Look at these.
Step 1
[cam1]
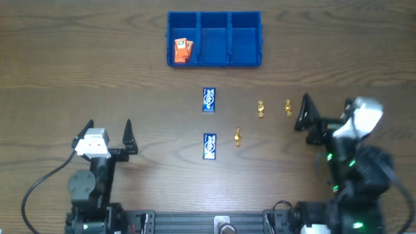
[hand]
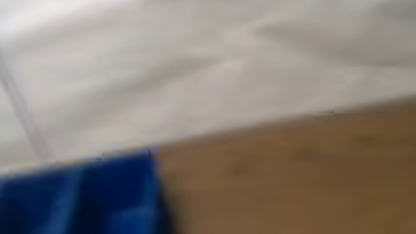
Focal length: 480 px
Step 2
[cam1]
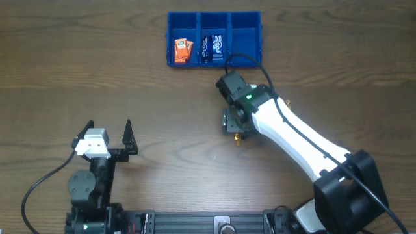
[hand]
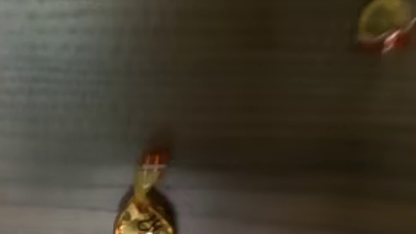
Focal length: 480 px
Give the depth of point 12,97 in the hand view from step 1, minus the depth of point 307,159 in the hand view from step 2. 470 mm
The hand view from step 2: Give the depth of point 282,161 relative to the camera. 165 mm
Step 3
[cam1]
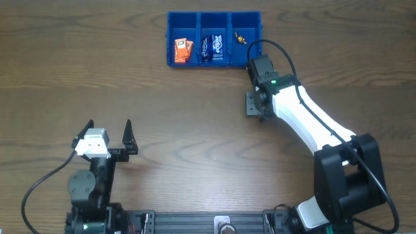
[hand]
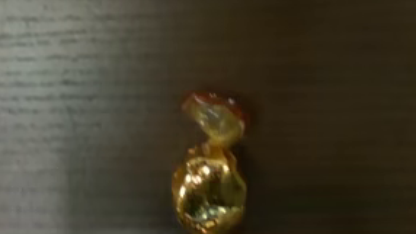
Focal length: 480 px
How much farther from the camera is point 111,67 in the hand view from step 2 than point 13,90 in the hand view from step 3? 21 mm
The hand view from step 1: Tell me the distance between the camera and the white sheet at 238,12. 580 mm
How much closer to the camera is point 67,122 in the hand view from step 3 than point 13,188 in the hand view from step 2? 25 mm
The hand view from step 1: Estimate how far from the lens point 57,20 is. 579 mm
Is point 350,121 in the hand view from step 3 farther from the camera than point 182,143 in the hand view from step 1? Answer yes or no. no
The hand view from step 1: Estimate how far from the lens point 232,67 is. 620 mm
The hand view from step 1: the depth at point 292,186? 563 mm
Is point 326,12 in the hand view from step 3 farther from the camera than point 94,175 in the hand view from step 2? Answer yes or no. no
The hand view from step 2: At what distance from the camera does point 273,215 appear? 170 mm
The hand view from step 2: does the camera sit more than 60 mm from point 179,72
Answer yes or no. yes
